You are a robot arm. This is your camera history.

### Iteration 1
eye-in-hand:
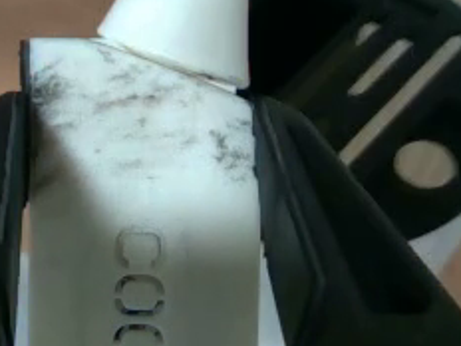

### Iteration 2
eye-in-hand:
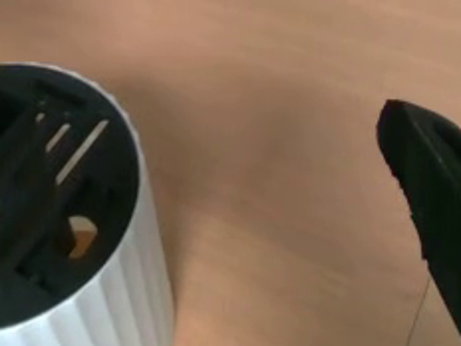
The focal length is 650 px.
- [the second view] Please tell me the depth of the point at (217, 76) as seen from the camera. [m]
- 0.594 meters.
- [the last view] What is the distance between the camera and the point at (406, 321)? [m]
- 0.477 meters.

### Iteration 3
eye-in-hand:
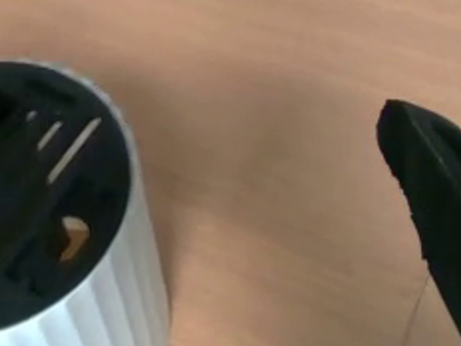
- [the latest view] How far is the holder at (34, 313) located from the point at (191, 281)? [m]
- 0.227 meters.
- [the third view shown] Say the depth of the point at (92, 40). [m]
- 0.607 meters.
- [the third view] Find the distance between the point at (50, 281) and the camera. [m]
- 0.266 meters.
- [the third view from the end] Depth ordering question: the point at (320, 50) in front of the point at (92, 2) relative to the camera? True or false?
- True.
